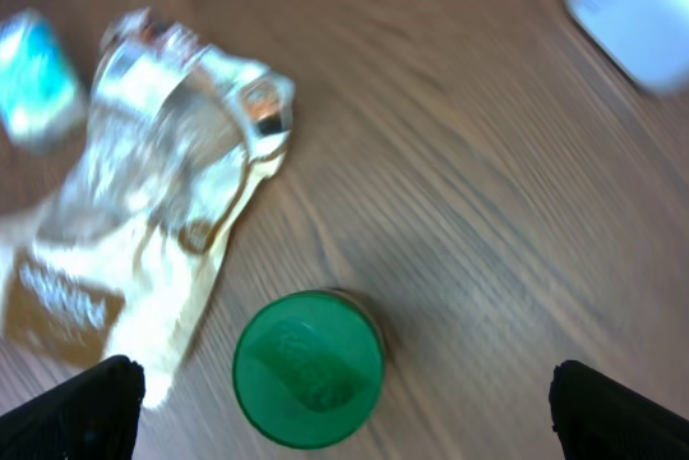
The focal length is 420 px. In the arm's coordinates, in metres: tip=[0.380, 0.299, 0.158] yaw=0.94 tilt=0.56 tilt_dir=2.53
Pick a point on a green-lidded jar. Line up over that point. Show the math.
Green-lidded jar: at (309, 355)
Where the gripper would land: (358, 336)
Gap right in the picture ≈ -0.021 m
Gap up in the picture ≈ -0.008 m
Picture right, in the arm's axes = (cos(yaw), sin(yaw)) = (cos(0.94), sin(0.94)) = (0.590, 0.808)
Picture up, in the arm's axes = (-sin(yaw), cos(yaw)) = (-0.808, 0.590)
Move = gap right * picture right + gap up * picture up = -0.021 * (0.590, 0.808) + (-0.008) * (-0.808, 0.590) = (-0.006, -0.022) m
New position = tip + move = (0.380, 0.299) + (-0.006, -0.022) = (0.374, 0.277) m
Length of the move = sqrt((-0.006)^2 + (-0.022)^2) = 0.023 m
Lined up before moving (within 0.02 m)? 0.023 >= 0.02, so no
